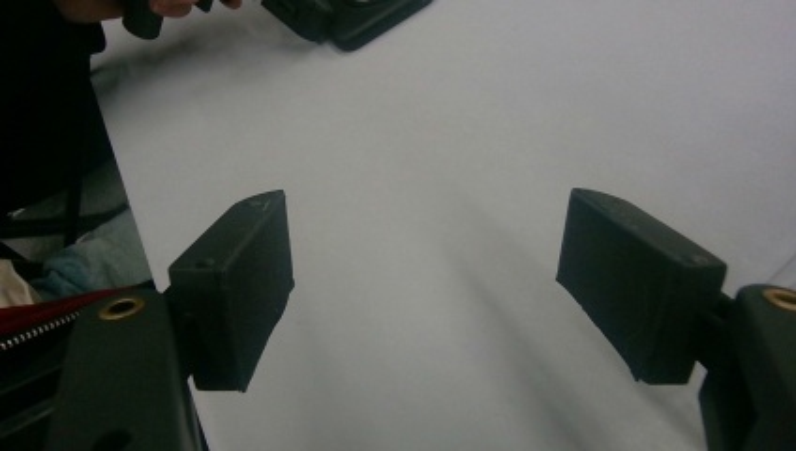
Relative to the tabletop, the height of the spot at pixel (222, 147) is 0.000 m.
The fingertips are 0.060 m off the tabletop.
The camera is 0.159 m above the tabletop.
